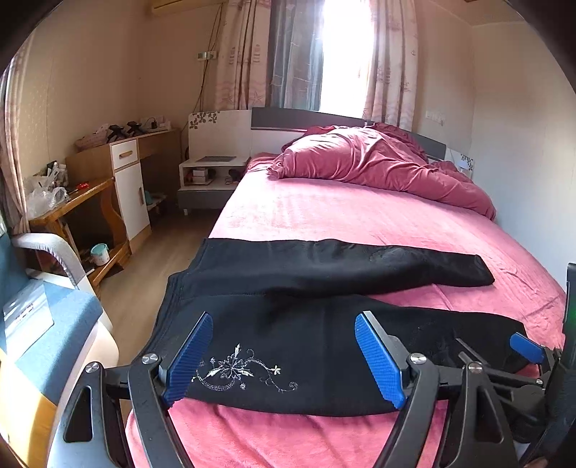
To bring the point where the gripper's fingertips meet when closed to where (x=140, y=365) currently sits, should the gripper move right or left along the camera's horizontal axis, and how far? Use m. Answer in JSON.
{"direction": "left", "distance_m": 0.058}

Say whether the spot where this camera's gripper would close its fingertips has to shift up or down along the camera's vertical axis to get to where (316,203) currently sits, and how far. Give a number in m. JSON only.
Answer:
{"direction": "up", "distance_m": 0.212}

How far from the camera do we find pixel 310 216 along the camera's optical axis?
705mm

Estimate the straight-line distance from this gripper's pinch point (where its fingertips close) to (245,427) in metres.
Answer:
0.20

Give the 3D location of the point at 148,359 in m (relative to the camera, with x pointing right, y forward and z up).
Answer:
(-0.056, 0.072, -0.045)

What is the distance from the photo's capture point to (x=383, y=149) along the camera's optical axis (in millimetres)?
1140

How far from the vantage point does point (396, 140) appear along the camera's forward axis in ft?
4.48

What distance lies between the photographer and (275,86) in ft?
4.93

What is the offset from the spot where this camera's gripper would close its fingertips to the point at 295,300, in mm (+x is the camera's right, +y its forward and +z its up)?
(22, 242, -50)

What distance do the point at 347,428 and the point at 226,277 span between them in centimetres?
32.8

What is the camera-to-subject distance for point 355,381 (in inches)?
10.25

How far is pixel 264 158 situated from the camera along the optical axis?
1.51 metres

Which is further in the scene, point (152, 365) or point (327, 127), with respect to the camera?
point (327, 127)

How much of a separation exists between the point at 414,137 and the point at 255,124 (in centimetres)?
145.0

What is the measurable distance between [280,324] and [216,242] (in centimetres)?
29.8

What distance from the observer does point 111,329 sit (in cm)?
64.9

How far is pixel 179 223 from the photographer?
5.300 ft

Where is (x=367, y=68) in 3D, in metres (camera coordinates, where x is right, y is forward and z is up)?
(0.721, 1.312, 1.557)

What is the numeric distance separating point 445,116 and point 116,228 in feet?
9.90

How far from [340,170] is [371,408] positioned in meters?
1.08

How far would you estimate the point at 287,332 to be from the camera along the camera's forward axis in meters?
0.33

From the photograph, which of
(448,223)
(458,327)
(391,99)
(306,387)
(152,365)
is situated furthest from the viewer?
(391,99)

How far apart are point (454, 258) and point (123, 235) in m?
1.60

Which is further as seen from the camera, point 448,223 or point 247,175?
point 247,175

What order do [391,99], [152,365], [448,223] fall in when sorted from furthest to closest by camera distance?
[391,99]
[448,223]
[152,365]

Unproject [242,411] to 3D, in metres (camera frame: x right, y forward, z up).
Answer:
(-0.052, 0.225, -0.205)

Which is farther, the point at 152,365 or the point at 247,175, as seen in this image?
the point at 247,175
